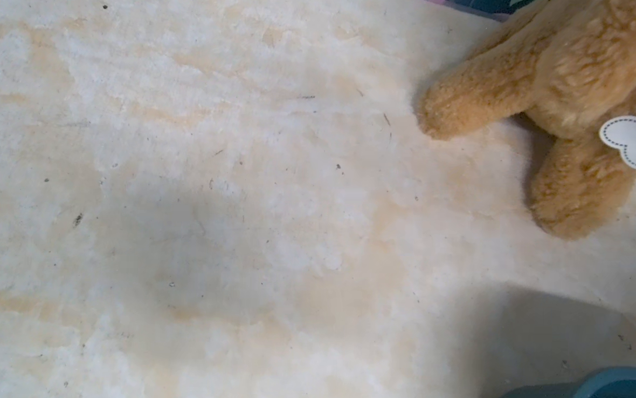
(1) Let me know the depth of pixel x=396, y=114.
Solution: 318 mm.
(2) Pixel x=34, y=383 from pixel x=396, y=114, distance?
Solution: 304 mm.
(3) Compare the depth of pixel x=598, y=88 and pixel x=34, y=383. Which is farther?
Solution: Pixel x=598, y=88.
